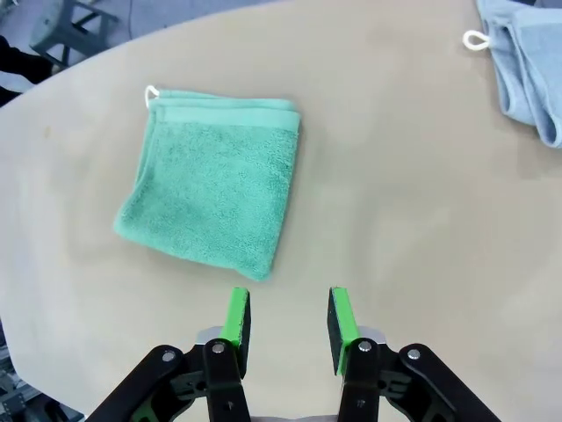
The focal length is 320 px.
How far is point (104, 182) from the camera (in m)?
0.376
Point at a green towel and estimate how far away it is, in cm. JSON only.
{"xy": [215, 194], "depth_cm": 33.6}
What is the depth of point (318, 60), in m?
0.307
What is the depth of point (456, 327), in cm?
28.6
